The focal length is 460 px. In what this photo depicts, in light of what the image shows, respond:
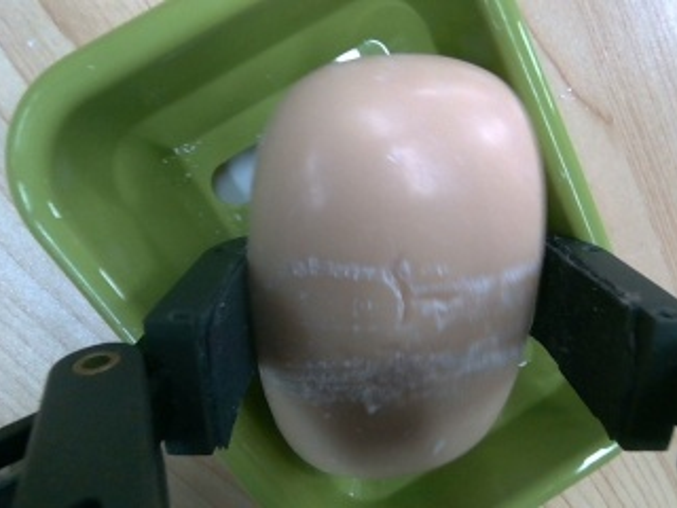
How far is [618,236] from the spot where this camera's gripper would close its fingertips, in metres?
0.073

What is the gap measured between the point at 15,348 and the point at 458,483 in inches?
4.58

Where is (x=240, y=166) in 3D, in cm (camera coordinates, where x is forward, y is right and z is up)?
(11.0, -2.3, 2.0)

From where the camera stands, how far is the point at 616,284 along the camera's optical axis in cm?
7.1

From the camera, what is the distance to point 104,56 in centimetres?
7.5

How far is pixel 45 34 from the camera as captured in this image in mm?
105

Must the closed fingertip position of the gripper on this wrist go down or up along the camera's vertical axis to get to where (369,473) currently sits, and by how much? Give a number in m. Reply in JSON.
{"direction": "down", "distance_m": 0.036}

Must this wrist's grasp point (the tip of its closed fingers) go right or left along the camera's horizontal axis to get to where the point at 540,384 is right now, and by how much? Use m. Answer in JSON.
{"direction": "right", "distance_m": 0.036}

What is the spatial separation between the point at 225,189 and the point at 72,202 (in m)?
0.035

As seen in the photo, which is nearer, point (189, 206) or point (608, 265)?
point (608, 265)

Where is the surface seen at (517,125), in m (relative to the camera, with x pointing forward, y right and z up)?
(0.074, 0.030, 0.021)

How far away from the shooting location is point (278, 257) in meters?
0.079

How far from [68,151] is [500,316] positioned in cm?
7.9

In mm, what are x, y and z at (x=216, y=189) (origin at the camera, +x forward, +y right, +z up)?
(110, -28, 15)

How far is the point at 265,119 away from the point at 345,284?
52 millimetres

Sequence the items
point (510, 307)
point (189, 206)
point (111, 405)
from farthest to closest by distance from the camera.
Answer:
point (189, 206)
point (510, 307)
point (111, 405)

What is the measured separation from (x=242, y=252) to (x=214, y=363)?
2.5 cm

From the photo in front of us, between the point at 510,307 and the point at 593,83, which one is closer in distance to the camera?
the point at 510,307

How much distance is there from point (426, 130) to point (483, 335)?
0.036 meters

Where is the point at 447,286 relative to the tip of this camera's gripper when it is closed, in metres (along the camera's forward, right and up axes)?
(-0.037, 0.000, 0.001)

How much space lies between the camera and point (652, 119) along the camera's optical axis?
127 mm

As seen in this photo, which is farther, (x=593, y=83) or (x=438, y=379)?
(x=593, y=83)

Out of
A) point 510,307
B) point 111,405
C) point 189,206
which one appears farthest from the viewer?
point 189,206

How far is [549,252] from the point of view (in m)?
0.085

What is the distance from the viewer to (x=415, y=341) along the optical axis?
76mm

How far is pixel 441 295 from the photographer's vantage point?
74 millimetres

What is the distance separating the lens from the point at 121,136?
0.309 ft
